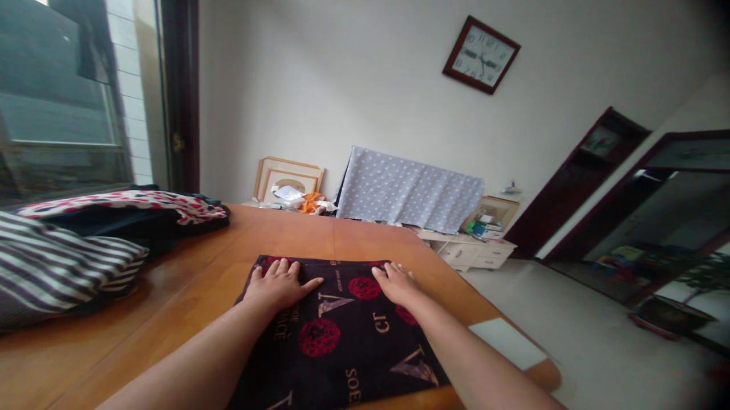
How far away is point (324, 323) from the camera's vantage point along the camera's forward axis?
33.1 cm

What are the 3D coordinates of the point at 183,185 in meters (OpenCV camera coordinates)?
(-1.192, -0.213, 1.189)

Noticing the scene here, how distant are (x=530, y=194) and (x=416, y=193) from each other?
5.625 feet

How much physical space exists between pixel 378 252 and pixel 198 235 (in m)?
0.570

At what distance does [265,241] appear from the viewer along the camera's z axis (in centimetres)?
58.4

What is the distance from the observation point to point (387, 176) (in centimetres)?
143.9

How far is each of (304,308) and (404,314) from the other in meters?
0.212

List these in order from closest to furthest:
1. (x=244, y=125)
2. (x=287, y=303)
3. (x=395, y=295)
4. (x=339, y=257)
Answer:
(x=287, y=303)
(x=395, y=295)
(x=339, y=257)
(x=244, y=125)

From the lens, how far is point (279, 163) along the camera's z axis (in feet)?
4.711

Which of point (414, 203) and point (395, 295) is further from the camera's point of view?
point (414, 203)

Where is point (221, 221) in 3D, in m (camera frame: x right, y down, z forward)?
(-0.486, 0.051, 0.610)

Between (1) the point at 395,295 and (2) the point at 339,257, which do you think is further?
(2) the point at 339,257

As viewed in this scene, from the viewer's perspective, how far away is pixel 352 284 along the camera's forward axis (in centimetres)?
44.5

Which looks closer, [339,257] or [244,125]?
[339,257]

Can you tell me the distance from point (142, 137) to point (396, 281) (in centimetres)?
172.8

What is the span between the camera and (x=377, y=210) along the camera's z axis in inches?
61.96

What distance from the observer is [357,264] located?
53.3cm

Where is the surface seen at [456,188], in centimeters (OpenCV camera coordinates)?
(81.8, -26.0, 165.6)

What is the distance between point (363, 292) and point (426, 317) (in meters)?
0.156

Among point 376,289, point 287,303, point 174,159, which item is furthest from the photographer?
point 174,159

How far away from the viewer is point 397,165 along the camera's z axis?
1410 mm

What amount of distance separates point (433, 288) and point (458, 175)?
1.445 m

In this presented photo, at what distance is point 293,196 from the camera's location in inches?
58.07
